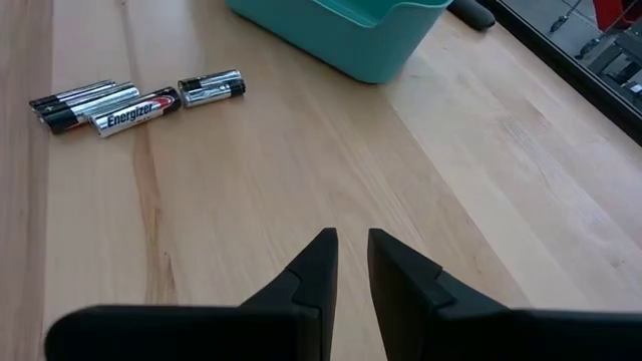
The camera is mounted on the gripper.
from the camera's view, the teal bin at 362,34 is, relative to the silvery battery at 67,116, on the right.
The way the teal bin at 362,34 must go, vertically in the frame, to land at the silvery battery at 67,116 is down.
